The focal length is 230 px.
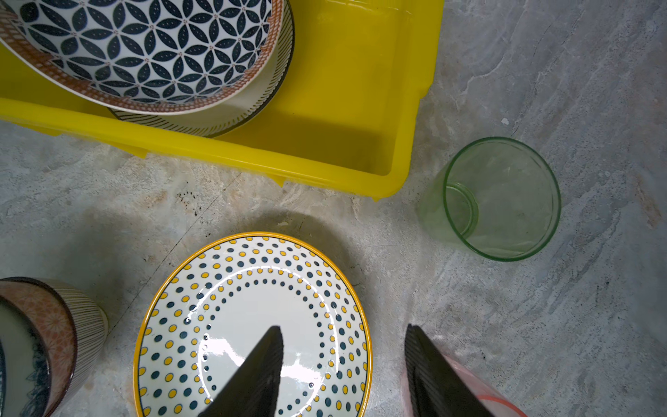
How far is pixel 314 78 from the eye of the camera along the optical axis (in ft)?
0.88

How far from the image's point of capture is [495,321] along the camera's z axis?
23.9 centimetres

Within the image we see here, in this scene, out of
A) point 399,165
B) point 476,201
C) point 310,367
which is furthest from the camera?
point 476,201

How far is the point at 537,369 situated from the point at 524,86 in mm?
287

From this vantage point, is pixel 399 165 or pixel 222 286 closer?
pixel 399 165

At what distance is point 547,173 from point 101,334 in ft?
1.26

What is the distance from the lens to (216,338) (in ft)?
0.76

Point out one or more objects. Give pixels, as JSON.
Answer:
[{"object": "green cup", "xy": [497, 198]}]

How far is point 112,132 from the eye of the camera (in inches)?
6.39

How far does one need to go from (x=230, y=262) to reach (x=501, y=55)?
374 mm

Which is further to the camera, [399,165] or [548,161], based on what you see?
[548,161]

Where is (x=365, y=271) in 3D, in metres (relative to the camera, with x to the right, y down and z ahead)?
(0.024, 0.065, 0.245)

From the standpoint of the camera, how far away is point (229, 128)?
21.7 centimetres

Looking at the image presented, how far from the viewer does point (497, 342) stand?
0.777 ft

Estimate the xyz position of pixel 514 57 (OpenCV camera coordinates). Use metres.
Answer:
(0.204, -0.164, 0.279)

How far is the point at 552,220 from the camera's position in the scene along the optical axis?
16.6 cm

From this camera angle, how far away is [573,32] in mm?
284

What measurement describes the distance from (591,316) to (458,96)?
0.846 feet
